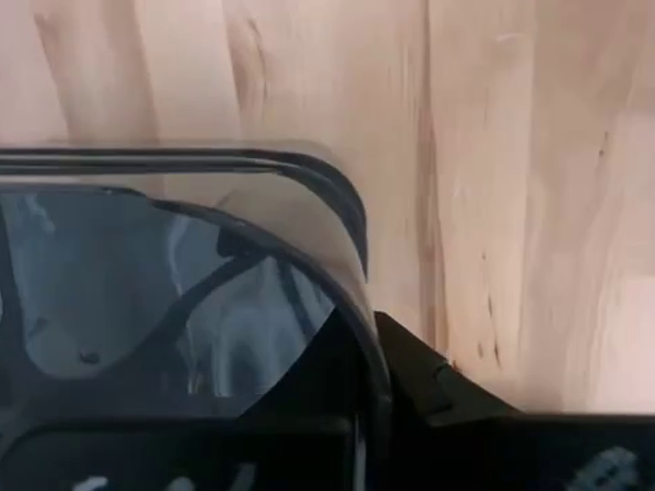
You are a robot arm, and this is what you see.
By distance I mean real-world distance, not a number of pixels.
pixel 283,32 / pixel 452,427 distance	20.1 cm
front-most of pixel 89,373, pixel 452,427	pixel 452,427
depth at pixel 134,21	20.9 cm
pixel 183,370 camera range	25.7 cm
